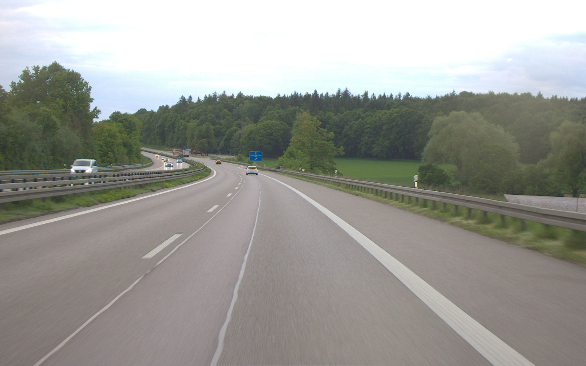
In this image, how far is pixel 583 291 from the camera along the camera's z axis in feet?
41.8

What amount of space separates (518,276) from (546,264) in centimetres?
196

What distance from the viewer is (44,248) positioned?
60.0 ft

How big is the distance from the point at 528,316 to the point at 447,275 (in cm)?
374

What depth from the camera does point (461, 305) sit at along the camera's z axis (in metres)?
11.4

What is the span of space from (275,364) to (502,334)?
100 inches

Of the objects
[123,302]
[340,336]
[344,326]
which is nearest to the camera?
[340,336]

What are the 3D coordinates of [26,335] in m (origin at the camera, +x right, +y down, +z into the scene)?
(-2.29, 1.35, 9.05)

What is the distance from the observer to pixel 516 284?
13445 mm

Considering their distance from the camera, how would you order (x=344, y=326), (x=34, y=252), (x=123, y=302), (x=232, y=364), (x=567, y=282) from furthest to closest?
(x=34, y=252) > (x=567, y=282) > (x=123, y=302) > (x=344, y=326) > (x=232, y=364)

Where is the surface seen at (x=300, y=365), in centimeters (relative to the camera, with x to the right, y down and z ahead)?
(7, 138, 784)

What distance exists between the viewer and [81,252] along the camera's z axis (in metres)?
17.6

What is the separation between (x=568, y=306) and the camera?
11304 mm

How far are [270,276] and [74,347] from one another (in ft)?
18.7

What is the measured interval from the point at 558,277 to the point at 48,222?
49.1 ft

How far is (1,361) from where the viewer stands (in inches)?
311

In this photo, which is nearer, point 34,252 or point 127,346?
point 127,346

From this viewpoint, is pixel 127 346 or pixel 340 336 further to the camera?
pixel 340 336

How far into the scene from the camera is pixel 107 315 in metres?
10.4

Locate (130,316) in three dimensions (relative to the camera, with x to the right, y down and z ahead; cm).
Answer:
(-158, 134, 1026)

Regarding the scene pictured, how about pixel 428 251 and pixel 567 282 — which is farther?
pixel 428 251

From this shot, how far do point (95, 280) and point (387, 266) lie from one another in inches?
176

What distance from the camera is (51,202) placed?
33167 mm
